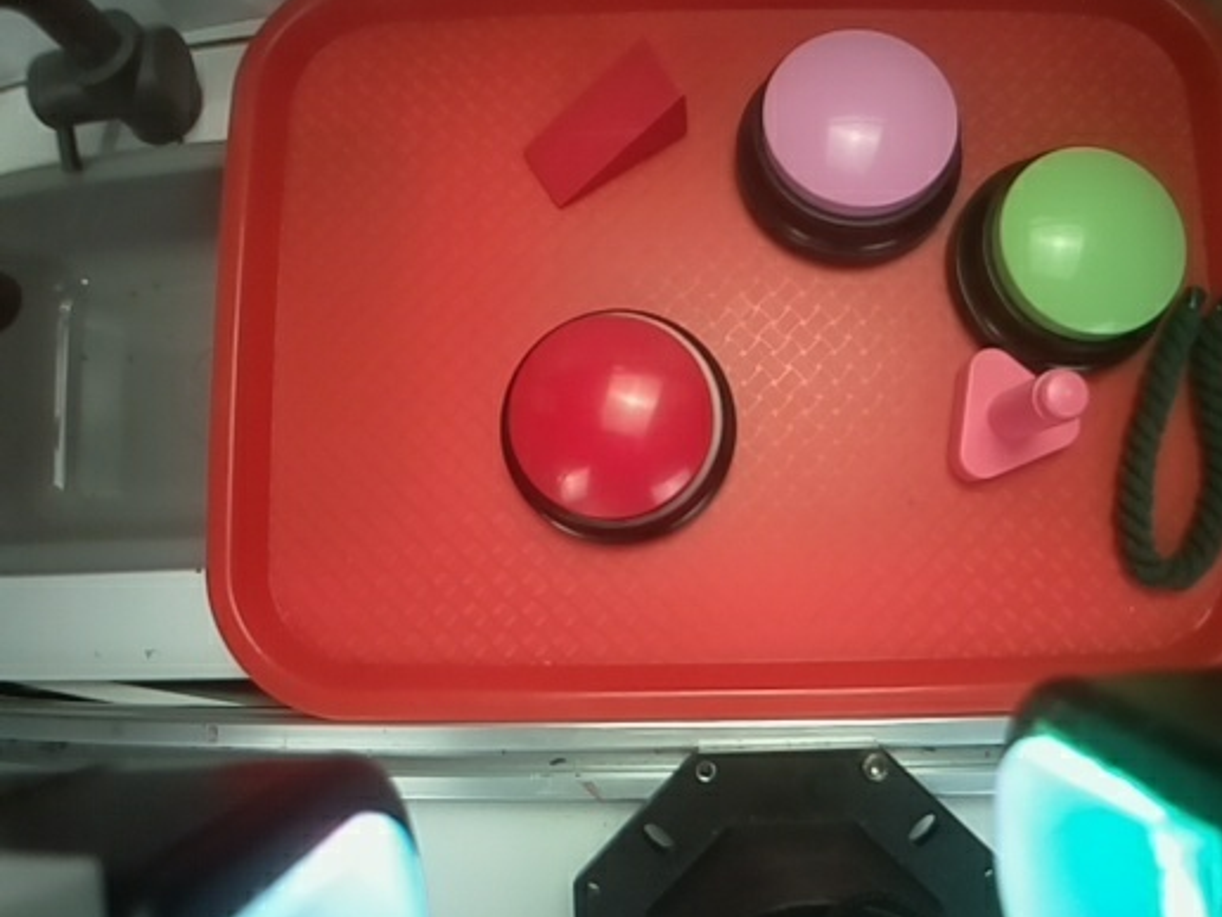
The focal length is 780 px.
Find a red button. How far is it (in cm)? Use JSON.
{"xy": [616, 418], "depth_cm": 26.3}
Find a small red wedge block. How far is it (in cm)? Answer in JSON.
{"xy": [605, 124], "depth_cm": 29.1}
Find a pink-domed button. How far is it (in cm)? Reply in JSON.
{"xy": [858, 129], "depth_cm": 27.2}
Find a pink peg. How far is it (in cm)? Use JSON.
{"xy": [1026, 413], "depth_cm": 27.5}
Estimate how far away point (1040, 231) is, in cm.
27.2
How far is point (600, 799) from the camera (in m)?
0.288
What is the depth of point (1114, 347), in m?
0.279
